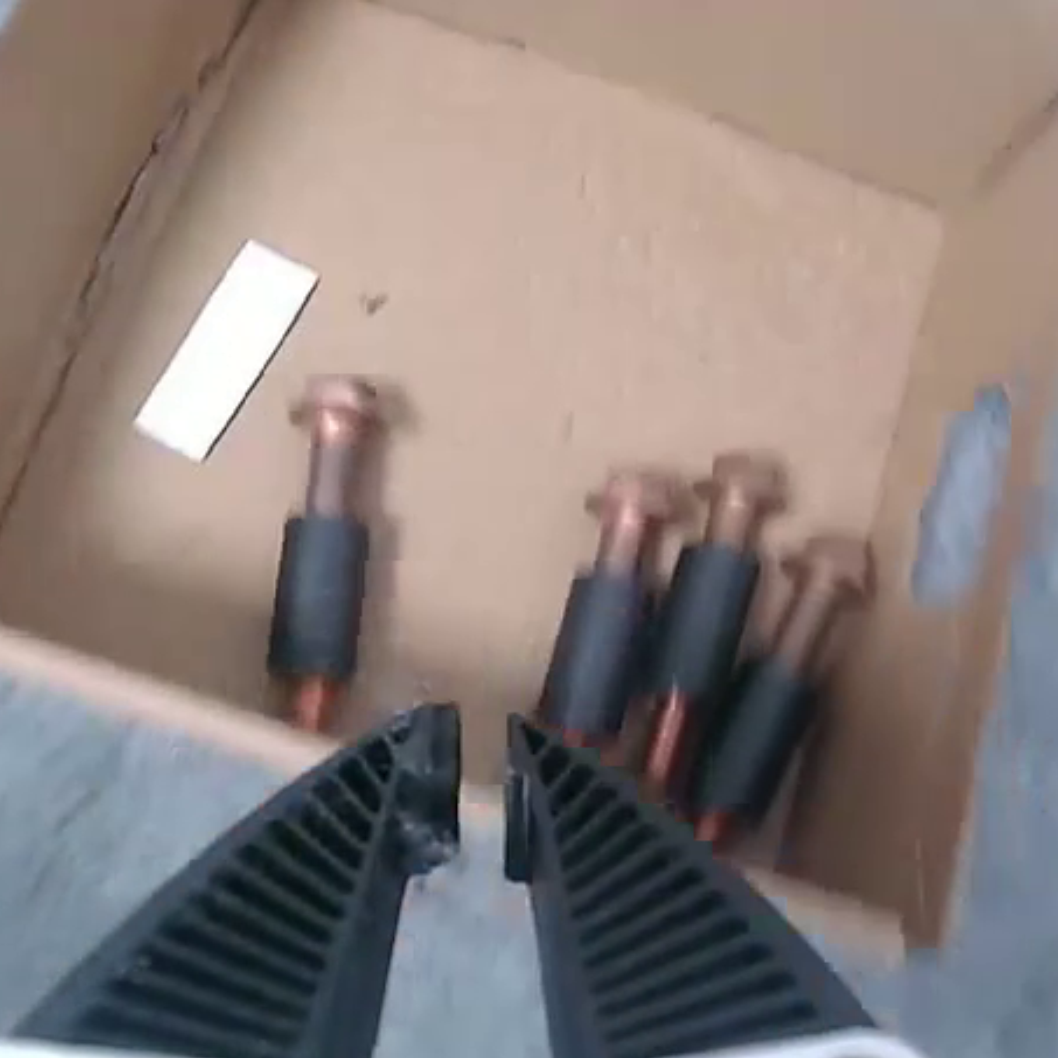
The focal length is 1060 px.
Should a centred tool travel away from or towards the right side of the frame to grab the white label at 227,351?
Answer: away from
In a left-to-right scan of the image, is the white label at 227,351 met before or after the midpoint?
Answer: before
